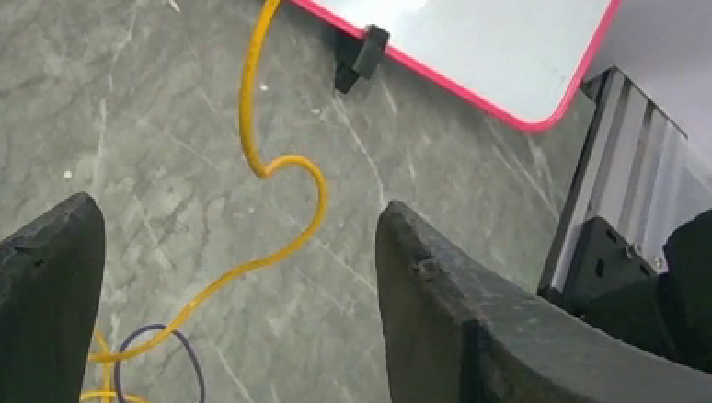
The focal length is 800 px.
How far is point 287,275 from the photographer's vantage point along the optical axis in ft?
1.316

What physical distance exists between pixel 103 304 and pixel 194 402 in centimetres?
5.6

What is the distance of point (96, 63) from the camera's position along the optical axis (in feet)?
1.241

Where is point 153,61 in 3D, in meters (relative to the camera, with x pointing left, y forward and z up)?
(0.106, 0.401, 0.073)

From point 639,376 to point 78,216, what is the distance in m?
0.089

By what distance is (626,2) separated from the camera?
2.209 ft

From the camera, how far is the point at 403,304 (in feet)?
0.396

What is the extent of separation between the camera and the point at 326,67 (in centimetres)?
48.2

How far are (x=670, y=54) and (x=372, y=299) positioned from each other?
40.5 centimetres

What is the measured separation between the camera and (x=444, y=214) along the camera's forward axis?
0.493 m

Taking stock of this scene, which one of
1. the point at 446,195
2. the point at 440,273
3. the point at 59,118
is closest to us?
the point at 440,273

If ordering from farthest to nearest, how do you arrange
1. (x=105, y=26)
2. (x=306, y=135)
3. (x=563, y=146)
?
(x=563, y=146)
(x=306, y=135)
(x=105, y=26)

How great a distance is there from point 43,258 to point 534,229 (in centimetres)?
46.3

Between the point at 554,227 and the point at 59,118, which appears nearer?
the point at 59,118

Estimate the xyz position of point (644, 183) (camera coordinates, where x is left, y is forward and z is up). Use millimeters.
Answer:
(-225, 655, 17)

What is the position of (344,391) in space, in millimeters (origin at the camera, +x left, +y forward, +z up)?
(7, 394, -90)

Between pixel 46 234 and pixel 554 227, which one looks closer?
pixel 46 234

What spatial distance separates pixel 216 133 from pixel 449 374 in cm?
33.0

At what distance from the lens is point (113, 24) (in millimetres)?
395

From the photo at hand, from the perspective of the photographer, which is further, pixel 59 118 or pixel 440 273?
pixel 59 118

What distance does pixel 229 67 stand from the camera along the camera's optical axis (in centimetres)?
43.3

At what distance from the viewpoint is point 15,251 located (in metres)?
0.109

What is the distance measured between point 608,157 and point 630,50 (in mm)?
122
